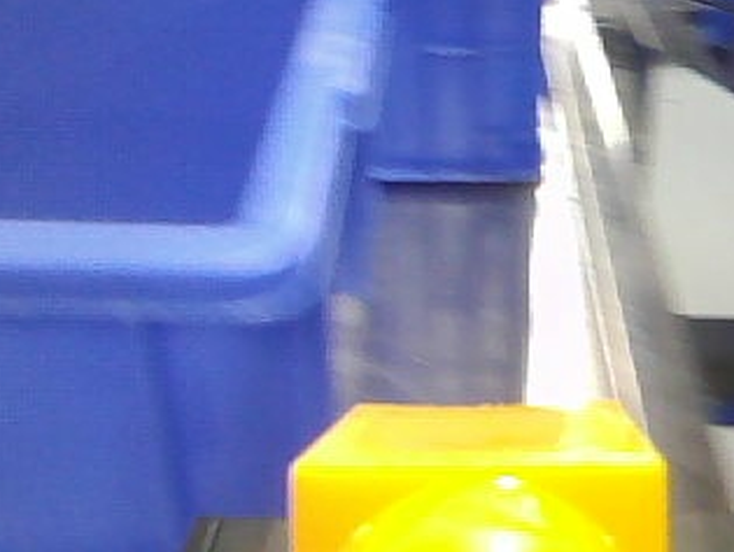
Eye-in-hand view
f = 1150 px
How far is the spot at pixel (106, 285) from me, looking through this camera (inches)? 11.2 in
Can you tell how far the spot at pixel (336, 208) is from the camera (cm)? 32.9 cm
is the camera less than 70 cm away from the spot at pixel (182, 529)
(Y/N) Y
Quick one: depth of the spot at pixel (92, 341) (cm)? 30.4 cm
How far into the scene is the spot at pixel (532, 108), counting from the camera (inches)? 26.8 in
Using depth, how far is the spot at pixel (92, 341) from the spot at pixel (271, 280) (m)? 0.054 m
